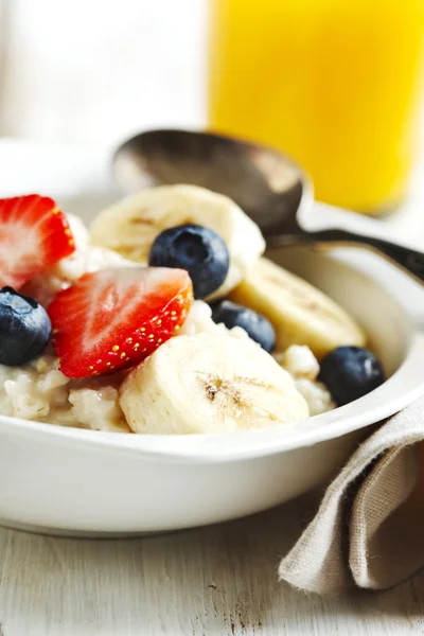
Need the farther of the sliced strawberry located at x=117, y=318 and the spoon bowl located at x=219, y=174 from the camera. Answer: The spoon bowl is the farther one.
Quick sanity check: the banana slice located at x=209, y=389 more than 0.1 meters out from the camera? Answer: Yes
